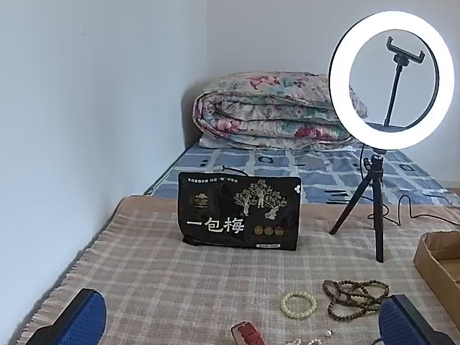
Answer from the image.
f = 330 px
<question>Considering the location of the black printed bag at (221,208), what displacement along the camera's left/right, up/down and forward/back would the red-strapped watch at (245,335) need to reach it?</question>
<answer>left 4.1 centimeters / up 14.5 centimeters / forward 26.3 centimeters</answer>
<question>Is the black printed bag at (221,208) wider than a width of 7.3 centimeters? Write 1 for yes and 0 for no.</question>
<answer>1</answer>
